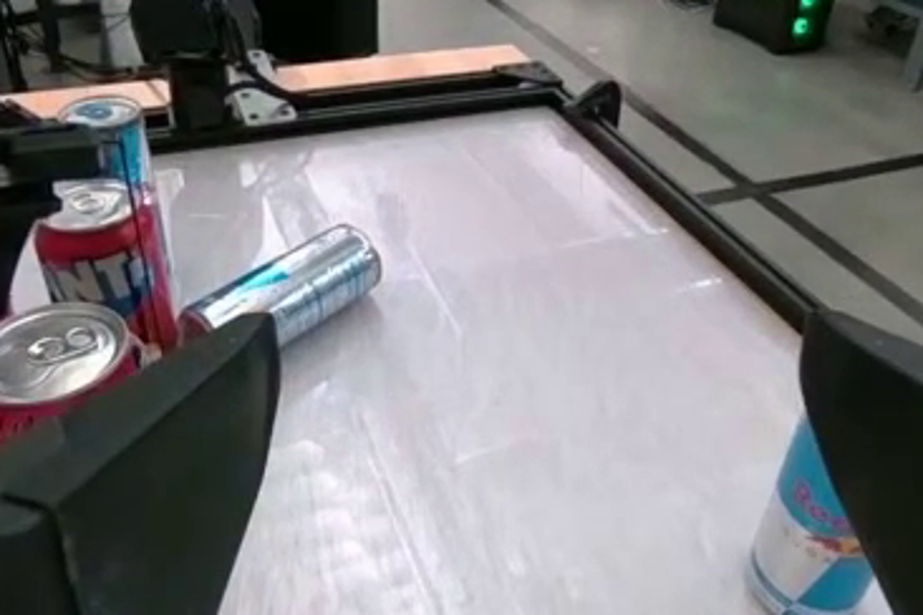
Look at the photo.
Query: Left or right of the claw is the silver-topped can at x=326, y=273? Answer in JSON.
Result: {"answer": "left"}
Query: how far to strafe and how far to raise or lower to aim at the slim blue-and-silver can at x=808, y=563
I need it in centimetres. Answer in JSON. Use signs: + is right and up.
Result: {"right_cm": 14.3, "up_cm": -21.6}
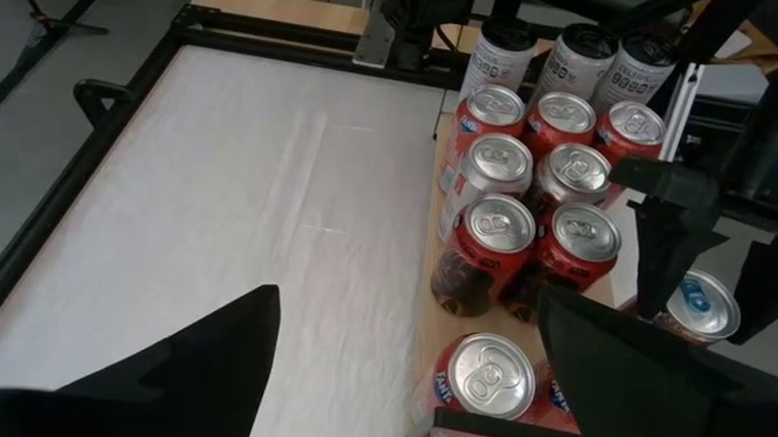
Query: Left or right of the claw is the red aluminium soda can at x=574, y=254? Answer in JSON.
Result: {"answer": "right"}
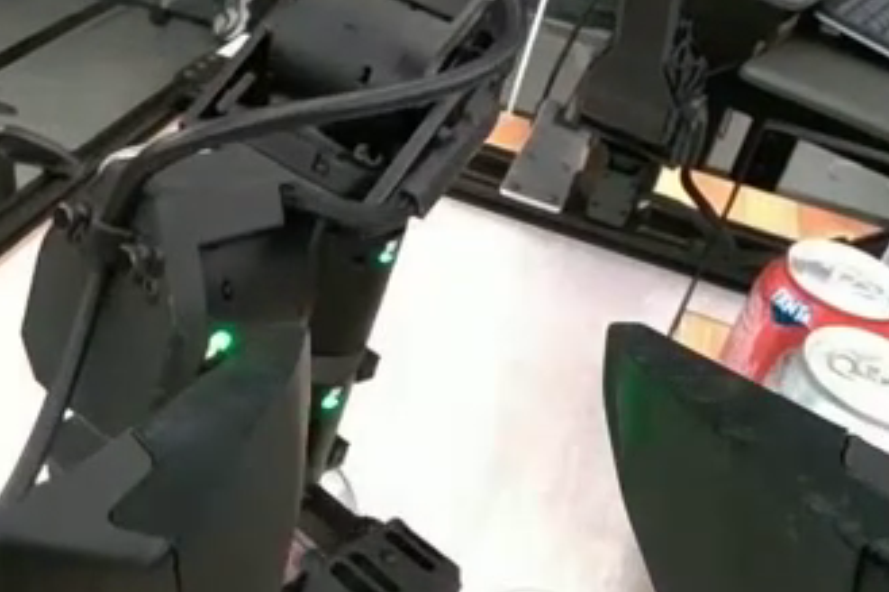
Query: Left or right of the claw is the silver can at x=847, y=374? Answer in JSON.
Result: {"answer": "right"}
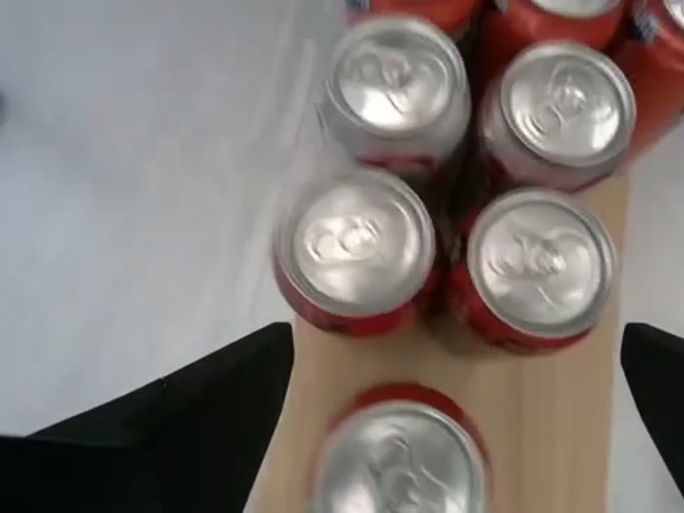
Query: Left or right of the claw is the silver can at x=396, y=100? Answer in JSON.
Result: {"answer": "left"}
